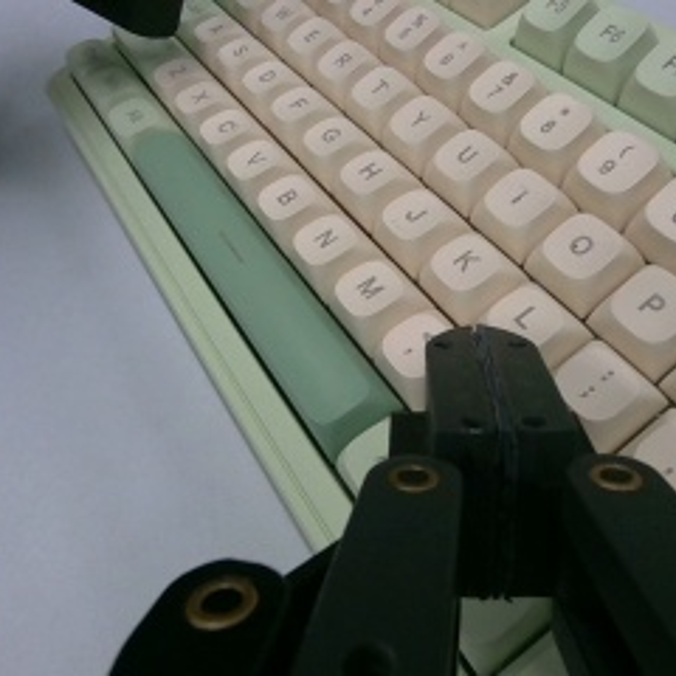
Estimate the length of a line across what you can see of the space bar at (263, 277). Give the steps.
True size ≈ 1.7 cm
Edge pixels: (226, 307), (285, 260)
Size in the image = sqrt((285 - 226)^2 + (307 - 260)^2) = 75 px
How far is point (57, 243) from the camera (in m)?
0.204
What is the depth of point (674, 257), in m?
0.118
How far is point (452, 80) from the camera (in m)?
0.155
